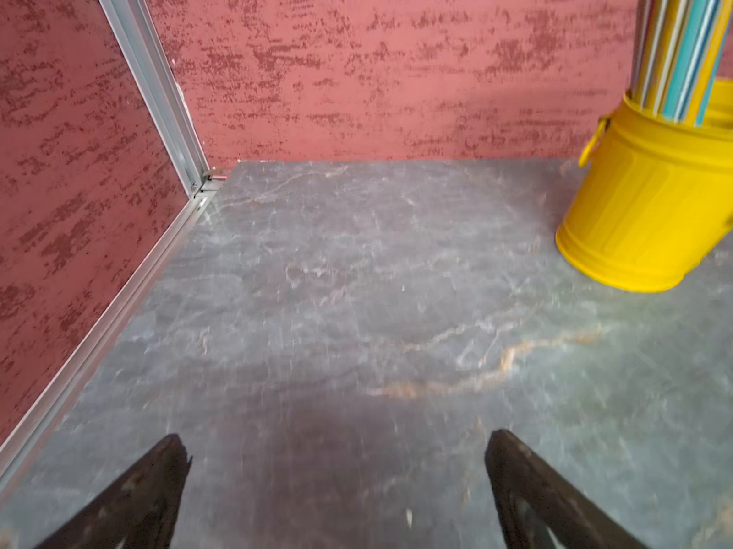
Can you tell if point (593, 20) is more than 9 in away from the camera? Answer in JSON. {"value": true}
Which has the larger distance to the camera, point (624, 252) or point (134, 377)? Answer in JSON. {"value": "point (624, 252)"}
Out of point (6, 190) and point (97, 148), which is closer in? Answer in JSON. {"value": "point (6, 190)"}
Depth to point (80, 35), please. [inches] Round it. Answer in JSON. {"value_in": 11}
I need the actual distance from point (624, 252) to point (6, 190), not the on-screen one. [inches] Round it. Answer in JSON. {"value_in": 19}
